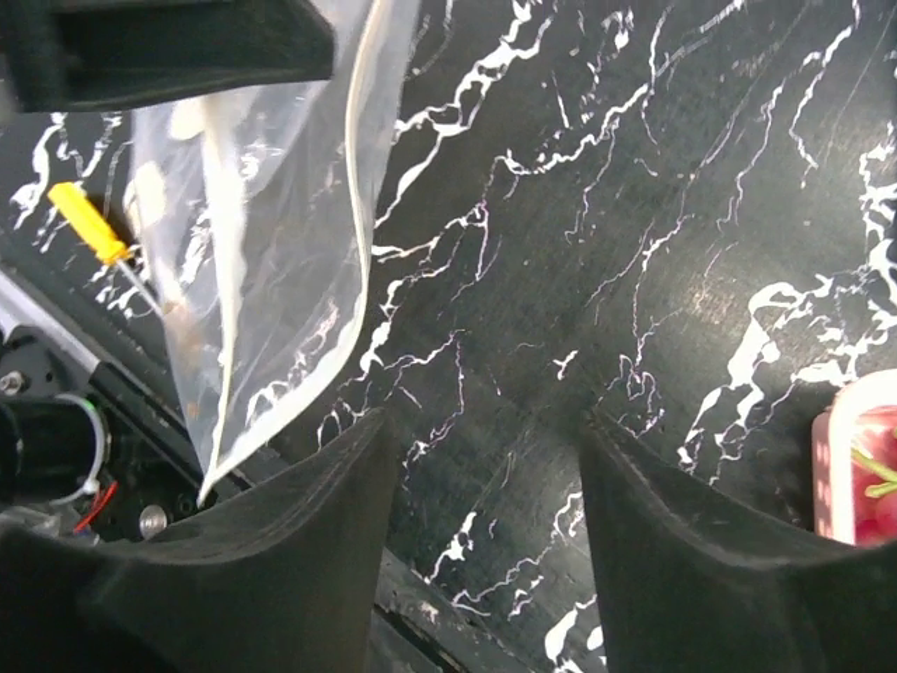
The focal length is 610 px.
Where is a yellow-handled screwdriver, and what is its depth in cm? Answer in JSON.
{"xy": [65, 195], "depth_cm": 38.0}
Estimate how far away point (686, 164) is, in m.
0.286
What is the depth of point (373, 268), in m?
0.331
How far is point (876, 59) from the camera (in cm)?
26.4
